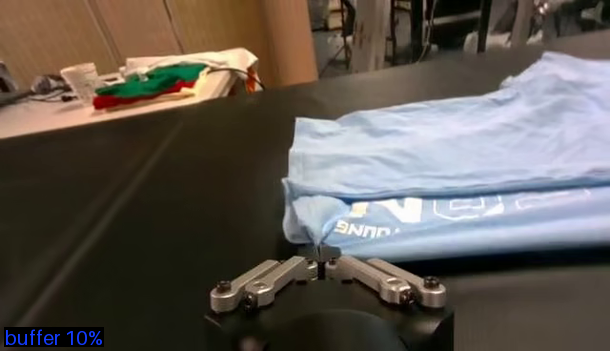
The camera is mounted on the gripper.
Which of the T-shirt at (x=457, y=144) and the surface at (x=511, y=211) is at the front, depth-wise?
The surface at (x=511, y=211)

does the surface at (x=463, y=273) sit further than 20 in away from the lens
Nope

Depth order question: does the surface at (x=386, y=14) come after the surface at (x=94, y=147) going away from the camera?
Yep

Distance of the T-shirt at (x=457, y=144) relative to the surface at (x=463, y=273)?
About 5.9 in

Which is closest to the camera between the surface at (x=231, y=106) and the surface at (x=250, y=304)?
The surface at (x=250, y=304)

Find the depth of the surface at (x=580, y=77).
About 15.9 in

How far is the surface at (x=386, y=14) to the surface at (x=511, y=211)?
About 91.4 in

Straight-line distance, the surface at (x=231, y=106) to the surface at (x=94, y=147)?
About 9.6 in

